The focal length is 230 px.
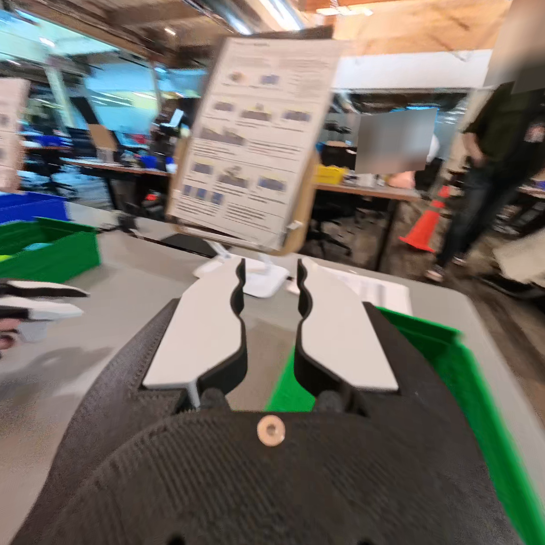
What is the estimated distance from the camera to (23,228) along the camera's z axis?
610mm

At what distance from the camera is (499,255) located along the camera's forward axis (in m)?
2.04

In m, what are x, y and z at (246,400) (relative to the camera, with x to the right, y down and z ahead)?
(-0.038, 0.186, 0.331)

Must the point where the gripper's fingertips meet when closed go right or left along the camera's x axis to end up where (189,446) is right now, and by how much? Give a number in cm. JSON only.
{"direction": "left", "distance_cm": 1.7}

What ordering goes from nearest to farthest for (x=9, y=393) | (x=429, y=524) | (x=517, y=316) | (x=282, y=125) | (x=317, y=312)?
1. (x=429, y=524)
2. (x=317, y=312)
3. (x=9, y=393)
4. (x=282, y=125)
5. (x=517, y=316)

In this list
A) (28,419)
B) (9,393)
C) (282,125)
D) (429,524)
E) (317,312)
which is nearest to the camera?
(429,524)

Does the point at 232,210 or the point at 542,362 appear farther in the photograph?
the point at 542,362

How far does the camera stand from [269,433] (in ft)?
0.18

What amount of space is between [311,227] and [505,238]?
2.96m

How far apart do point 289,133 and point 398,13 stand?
641.6cm

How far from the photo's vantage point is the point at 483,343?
1.510ft

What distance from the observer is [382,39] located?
15.931ft

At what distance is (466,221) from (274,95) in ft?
7.58

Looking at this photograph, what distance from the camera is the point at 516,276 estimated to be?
1866 millimetres

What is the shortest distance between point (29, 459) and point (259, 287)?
1.443ft

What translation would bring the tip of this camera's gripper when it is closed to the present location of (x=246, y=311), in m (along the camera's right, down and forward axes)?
(-0.057, 0.093, 0.356)

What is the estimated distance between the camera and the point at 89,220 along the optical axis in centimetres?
94.2

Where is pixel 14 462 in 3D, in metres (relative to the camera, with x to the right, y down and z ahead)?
(-0.286, 0.211, 0.254)

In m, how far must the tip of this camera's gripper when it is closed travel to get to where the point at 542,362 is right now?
2.04

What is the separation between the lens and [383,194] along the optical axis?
1.54 metres

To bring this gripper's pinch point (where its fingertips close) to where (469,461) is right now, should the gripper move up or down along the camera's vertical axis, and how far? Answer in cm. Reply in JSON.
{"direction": "down", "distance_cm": 4.8}

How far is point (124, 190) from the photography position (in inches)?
110.79

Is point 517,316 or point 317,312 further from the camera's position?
point 517,316

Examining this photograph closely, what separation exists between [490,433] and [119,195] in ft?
11.95

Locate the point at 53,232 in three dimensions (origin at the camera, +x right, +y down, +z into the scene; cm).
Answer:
(-61.5, -11.2, 64.2)

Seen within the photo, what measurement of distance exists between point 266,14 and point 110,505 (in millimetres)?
5789

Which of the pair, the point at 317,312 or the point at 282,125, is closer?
the point at 317,312
